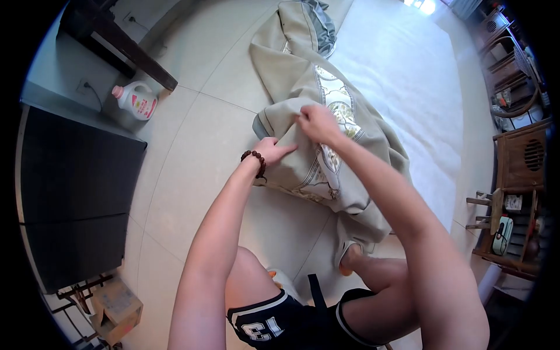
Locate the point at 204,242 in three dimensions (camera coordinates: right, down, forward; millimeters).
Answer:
(-132, 119, 259)

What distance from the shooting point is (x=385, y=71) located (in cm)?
68.9

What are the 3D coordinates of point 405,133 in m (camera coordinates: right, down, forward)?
(0.547, -0.170, 0.666)

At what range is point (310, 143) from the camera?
0.46 m

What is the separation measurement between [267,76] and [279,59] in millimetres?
92

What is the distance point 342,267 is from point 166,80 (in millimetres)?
1172

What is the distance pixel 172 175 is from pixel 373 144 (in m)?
0.85

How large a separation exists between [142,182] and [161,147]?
0.23m

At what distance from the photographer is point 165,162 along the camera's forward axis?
739 millimetres

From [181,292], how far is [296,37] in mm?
1023

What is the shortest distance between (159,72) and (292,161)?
78.0cm

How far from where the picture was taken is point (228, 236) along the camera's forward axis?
29.2cm

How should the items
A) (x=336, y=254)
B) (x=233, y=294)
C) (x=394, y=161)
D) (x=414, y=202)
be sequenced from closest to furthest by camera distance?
(x=414, y=202) → (x=233, y=294) → (x=394, y=161) → (x=336, y=254)

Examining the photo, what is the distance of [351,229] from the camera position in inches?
23.27

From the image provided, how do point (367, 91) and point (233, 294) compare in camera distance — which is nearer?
point (233, 294)

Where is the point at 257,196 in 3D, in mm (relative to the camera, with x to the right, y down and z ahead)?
(-106, 102, 702)

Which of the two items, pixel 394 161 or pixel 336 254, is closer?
pixel 394 161

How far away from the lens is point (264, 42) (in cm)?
70.7

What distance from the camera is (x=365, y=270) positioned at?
438mm

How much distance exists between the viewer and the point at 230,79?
75.9cm

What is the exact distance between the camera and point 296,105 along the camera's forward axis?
18.47 inches

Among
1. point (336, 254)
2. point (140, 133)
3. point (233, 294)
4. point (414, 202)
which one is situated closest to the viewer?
point (414, 202)

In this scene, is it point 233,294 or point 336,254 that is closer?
point 233,294
